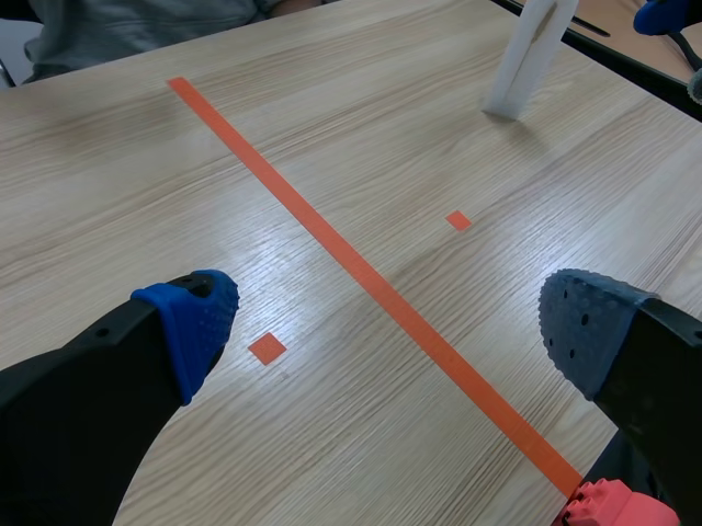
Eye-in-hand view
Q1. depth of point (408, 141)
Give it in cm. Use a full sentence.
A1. The z-distance from the camera to point (408, 141) is 46.0 cm.

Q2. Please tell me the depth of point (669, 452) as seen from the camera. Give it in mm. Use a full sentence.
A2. Looking through the camera, point (669, 452) is about 81 mm away.

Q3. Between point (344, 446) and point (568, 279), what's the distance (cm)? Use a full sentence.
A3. The estimated distance from point (568, 279) to point (344, 446) is 21.6 cm.

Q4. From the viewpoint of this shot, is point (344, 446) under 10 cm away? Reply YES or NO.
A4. NO

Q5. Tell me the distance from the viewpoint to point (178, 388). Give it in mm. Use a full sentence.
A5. In this image, the depth of point (178, 388) is roughly 96 mm.

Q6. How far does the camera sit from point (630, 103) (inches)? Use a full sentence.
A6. From where the picture was taken, point (630, 103) is about 21.9 in away.

